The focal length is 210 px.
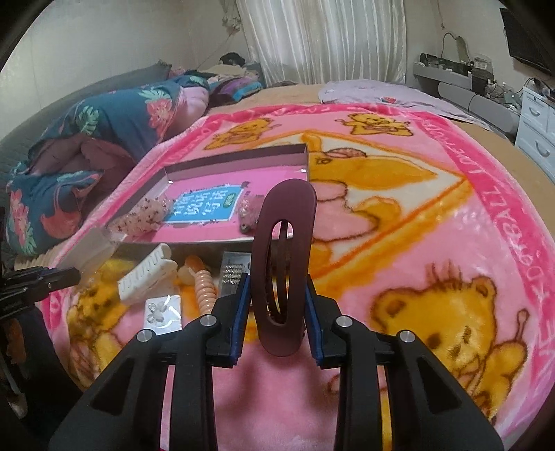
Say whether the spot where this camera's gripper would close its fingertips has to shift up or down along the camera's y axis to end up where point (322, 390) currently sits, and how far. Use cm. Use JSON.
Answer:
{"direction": "down", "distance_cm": 7.5}

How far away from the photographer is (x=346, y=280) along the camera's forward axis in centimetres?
17.8

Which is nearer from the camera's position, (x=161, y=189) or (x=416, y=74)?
(x=161, y=189)

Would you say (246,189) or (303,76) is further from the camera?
(303,76)

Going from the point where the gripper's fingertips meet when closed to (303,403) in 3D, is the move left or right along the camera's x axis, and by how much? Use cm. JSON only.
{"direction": "right", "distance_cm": 1.8}

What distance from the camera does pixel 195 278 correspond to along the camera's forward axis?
188 mm

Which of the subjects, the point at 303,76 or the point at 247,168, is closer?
the point at 247,168

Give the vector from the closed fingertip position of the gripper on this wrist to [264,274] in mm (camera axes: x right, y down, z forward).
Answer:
(-7, -12, -18)

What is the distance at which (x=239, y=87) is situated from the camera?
1.189 metres

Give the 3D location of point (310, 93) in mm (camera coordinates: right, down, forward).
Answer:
(193, -742, 1000)

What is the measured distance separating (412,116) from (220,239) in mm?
687

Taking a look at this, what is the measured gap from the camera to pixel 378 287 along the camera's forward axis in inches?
6.47

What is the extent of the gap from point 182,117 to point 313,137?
59.6cm

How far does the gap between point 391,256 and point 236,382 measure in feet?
0.583

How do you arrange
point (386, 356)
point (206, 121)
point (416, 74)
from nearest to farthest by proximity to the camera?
1. point (386, 356)
2. point (206, 121)
3. point (416, 74)

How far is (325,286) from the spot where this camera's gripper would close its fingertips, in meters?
0.066

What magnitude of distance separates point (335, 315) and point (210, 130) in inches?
28.58

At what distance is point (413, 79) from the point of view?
183.4cm

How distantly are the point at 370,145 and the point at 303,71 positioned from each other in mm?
2481

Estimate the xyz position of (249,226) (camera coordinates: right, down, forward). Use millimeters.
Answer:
(-29, -2, 236)

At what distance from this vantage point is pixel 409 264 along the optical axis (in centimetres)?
17.3

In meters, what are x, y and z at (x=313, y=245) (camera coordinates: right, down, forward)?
(0.040, 0.018, 0.220)

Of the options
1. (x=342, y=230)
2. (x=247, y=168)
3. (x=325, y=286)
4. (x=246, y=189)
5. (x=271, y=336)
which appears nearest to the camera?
(x=271, y=336)

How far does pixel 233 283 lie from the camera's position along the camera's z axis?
170 mm

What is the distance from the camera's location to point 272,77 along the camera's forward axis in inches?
87.62

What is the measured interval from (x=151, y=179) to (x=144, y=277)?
275 mm

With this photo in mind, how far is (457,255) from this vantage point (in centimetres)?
16.2
